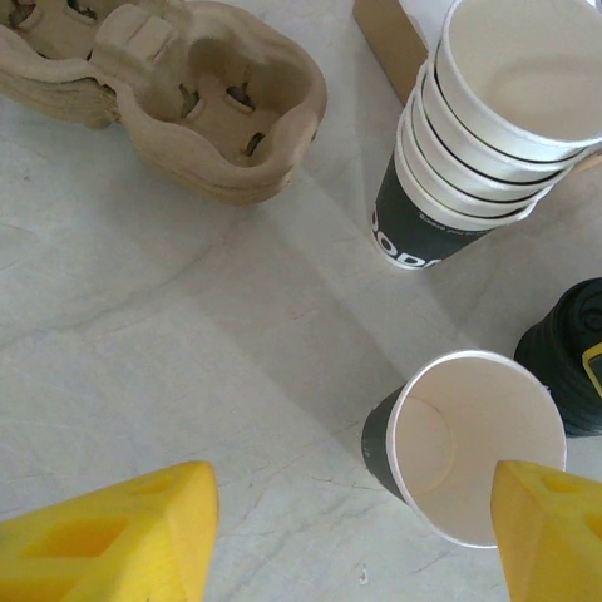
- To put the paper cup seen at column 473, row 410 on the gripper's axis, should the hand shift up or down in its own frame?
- To aim directly at the paper cup seen at column 473, row 410, the end effector must shift, in its own frame, down.
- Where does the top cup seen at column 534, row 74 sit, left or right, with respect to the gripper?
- Right, judging by the image.
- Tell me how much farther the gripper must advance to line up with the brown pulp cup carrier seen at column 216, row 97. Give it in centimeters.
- About 28.2 centimeters along the axis.
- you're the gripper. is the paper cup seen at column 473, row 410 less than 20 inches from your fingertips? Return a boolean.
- True
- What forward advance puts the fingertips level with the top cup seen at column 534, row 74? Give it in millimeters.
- Something like 163 millimeters.
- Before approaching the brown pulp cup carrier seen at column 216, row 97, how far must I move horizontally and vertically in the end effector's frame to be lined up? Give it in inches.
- It's 3.5 inches to the left and 2.1 inches up in the gripper's frame.
